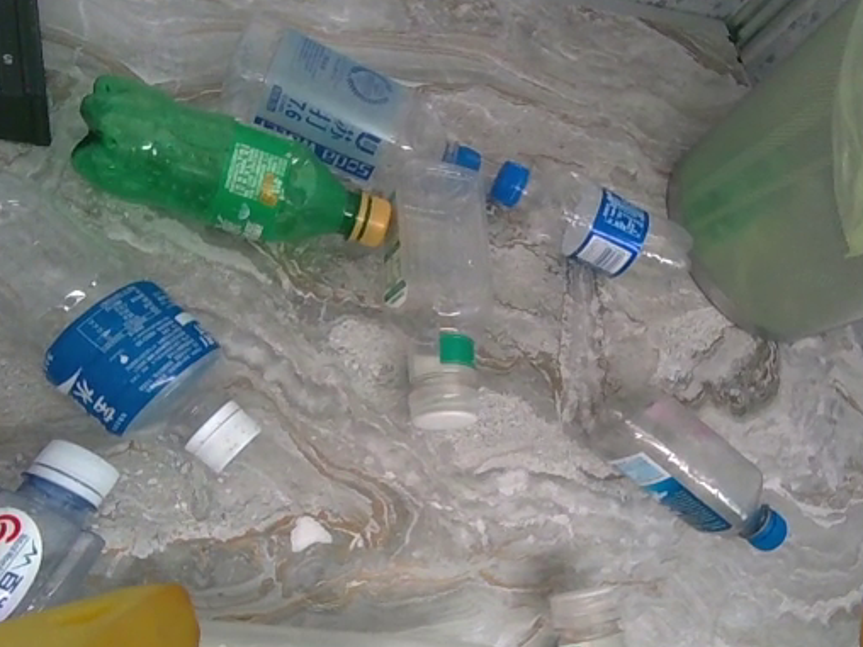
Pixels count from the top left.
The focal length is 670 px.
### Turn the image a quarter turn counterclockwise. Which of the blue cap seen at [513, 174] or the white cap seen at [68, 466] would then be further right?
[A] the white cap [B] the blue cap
[A] the white cap

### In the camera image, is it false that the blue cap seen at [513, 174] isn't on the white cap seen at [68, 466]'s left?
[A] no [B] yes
[A] no

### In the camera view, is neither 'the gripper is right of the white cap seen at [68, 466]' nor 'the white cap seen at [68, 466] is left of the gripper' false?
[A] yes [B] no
[A] yes

